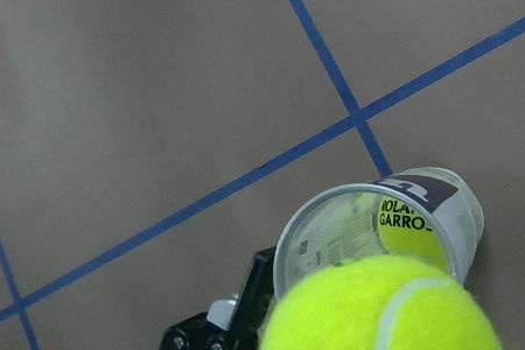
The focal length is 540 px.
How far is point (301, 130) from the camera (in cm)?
45.0
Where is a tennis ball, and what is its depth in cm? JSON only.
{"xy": [379, 329], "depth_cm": 12.9}
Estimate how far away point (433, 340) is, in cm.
12.9
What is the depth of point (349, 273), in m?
0.144
